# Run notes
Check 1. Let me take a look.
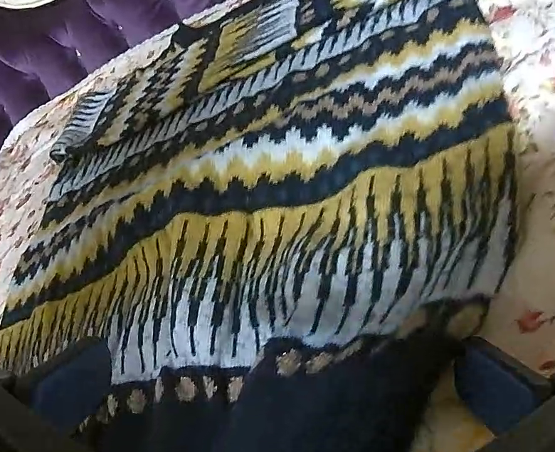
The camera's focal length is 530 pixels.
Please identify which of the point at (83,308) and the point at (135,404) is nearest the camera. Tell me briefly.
The point at (135,404) sits closer.
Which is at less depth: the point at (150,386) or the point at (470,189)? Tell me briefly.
The point at (470,189) sits closer.
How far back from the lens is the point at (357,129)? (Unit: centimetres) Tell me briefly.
The point at (357,129) sits about 26.2 centimeters away.
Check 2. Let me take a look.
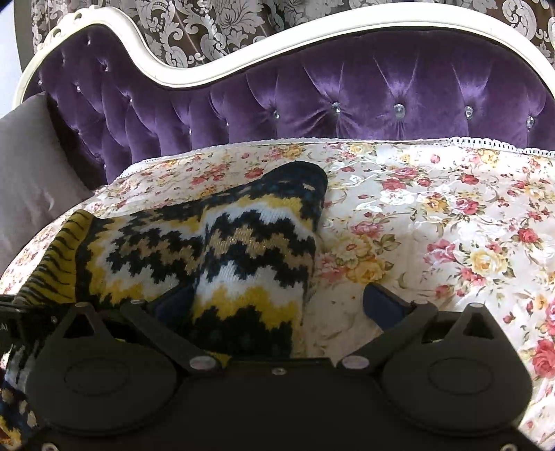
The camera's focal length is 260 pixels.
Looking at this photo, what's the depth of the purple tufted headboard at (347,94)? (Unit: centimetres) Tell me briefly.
That's 28.8 centimeters.
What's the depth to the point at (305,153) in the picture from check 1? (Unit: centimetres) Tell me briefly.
Its depth is about 26.7 centimeters.
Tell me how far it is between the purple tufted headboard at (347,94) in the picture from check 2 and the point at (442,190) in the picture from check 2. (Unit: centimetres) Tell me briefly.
Straight line: 17.4 centimeters.
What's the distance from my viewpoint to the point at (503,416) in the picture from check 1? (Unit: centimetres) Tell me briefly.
9.9 centimeters.
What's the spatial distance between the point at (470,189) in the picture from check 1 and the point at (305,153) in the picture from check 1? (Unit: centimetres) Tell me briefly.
Somewhere around 9.9 centimeters.
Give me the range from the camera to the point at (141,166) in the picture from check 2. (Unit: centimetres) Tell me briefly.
About 46.7 centimeters.
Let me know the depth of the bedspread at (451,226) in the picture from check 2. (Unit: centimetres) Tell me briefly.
Looks like 16.0 centimeters.
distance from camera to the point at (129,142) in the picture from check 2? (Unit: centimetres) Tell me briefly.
Depth: 48.9 centimeters.
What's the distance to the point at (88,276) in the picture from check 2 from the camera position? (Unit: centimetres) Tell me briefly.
Its depth is about 13.9 centimeters.
